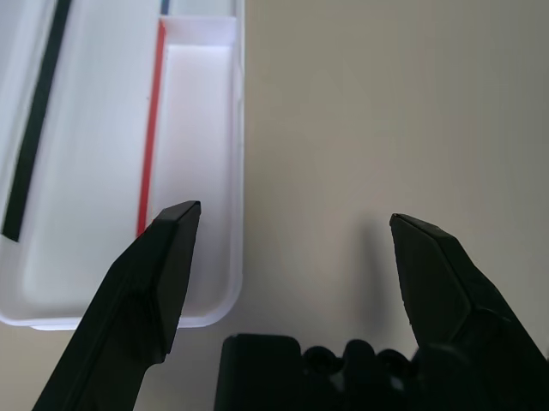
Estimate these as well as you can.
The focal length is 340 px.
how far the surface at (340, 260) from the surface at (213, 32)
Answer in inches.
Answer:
Close to 4.6 inches.
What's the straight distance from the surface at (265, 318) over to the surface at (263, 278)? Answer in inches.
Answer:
Just about 0.6 inches.
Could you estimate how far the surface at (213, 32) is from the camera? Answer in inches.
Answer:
Estimated at 6.1 inches.
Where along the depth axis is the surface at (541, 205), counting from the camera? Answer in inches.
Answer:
The depth is 5.8 inches.
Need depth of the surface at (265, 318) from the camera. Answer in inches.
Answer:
I'd say 4.9 inches.
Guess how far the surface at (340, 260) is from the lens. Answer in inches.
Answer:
Around 5.3 inches.
